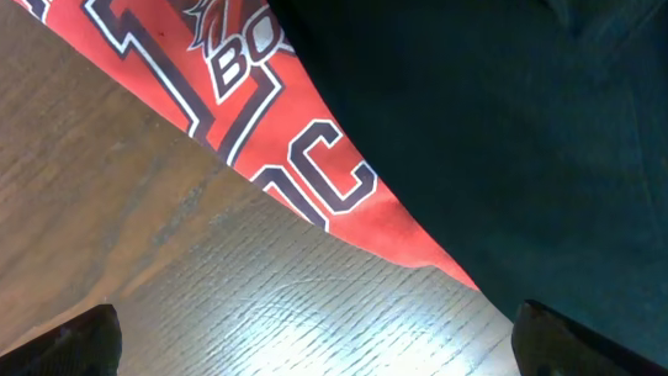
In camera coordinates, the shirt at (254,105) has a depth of 20.1 centimetres.
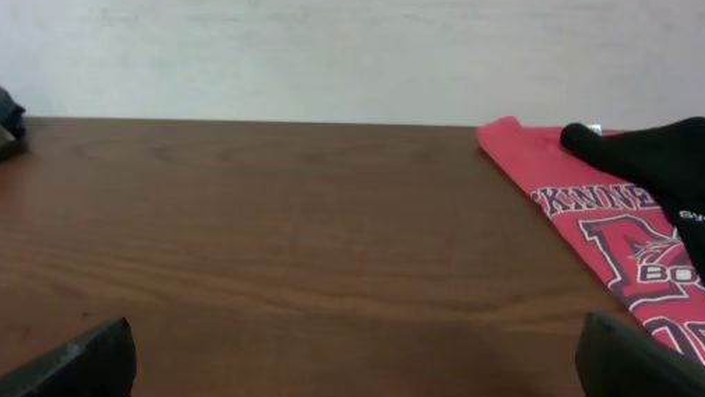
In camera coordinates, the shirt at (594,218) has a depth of 40.3 centimetres.
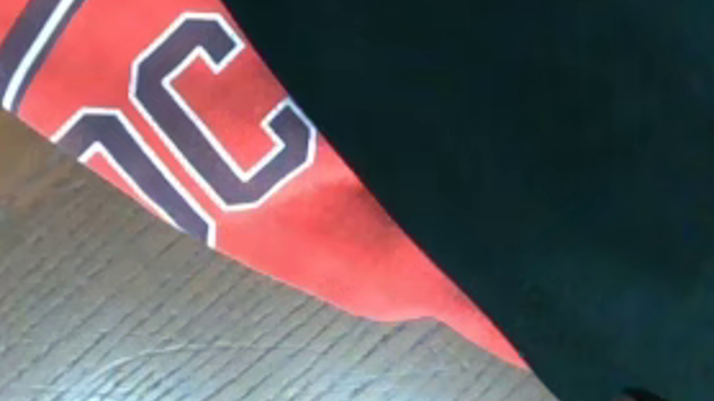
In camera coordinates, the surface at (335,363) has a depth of 23.0 centimetres.
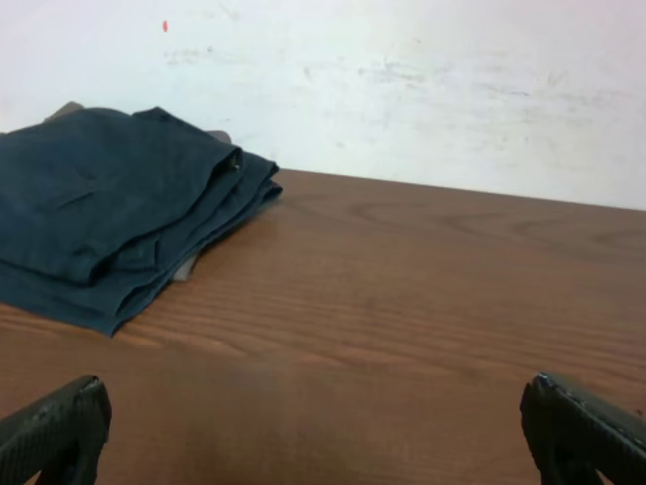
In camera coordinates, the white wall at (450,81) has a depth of 54.1 centimetres.
